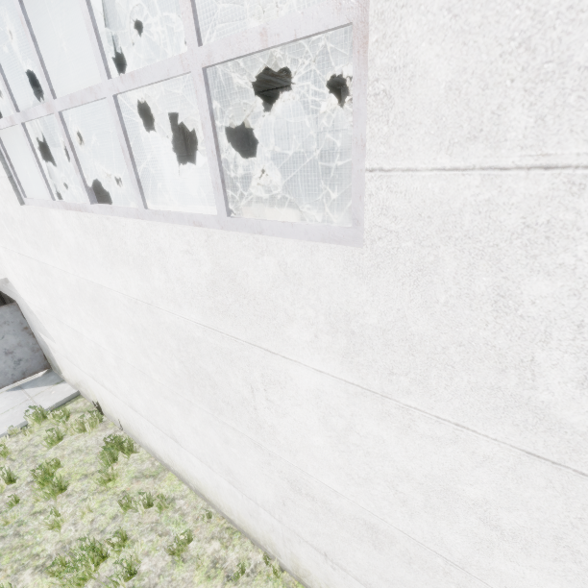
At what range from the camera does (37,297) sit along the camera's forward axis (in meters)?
6.49

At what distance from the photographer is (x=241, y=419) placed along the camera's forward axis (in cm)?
329

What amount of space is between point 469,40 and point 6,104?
15587 mm

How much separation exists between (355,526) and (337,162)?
18580mm

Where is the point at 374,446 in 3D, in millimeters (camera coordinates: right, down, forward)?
(585, 1111, 2233)

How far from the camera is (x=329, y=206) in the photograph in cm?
1984

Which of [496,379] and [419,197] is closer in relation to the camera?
[419,197]

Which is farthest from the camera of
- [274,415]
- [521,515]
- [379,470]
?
[274,415]

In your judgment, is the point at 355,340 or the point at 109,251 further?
the point at 109,251

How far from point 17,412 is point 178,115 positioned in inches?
580

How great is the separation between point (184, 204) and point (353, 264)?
17.5 m

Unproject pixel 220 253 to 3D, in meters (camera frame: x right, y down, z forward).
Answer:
(-0.57, -0.32, 2.38)

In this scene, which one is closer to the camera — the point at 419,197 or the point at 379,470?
the point at 419,197

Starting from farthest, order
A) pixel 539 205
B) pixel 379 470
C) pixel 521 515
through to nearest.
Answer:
1. pixel 379 470
2. pixel 521 515
3. pixel 539 205

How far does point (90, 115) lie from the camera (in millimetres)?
12932

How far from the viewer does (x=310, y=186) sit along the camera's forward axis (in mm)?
20059

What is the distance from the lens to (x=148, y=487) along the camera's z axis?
18.5 ft

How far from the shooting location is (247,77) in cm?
1480

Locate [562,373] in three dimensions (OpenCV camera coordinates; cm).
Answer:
(117, 35, 133)

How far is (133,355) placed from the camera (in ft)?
14.7

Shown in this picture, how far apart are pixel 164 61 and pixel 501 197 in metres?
2.17

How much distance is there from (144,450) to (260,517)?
3.49 m

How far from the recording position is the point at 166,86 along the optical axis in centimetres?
1521
